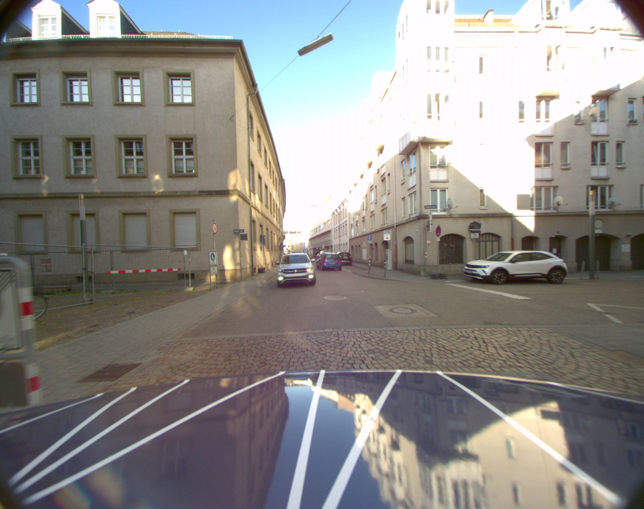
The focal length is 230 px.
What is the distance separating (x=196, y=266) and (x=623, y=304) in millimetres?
17487

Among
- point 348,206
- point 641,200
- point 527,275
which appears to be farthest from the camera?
point 348,206

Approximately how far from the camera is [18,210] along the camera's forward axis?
12.6m

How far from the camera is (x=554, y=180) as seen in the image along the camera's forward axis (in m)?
13.6

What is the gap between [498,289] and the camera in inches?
391

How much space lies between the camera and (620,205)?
1310 cm

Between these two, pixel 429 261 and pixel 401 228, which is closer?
pixel 429 261

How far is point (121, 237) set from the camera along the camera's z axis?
12.8 metres

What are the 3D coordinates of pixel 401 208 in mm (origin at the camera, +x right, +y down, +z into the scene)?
(5606, -3522, 16291)

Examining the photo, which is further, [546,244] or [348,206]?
[348,206]

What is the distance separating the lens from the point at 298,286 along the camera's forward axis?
11.2 metres

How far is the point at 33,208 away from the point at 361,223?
2579cm

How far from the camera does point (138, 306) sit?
757 centimetres

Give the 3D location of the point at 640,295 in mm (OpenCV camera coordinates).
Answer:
(11351, 1371, 8087)

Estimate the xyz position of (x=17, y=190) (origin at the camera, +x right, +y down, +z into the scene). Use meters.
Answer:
(-16.96, -3.68, 12.55)

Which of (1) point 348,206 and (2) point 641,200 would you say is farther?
(1) point 348,206

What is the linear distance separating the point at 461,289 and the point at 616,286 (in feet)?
23.3

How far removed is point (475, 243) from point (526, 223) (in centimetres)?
337

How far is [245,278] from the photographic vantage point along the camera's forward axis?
45.6 feet

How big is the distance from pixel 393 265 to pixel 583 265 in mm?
11462

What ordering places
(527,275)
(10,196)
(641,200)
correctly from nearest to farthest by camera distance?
(527,275), (10,196), (641,200)

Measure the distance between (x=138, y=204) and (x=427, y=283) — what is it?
16516 mm

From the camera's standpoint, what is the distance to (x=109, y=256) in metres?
12.8
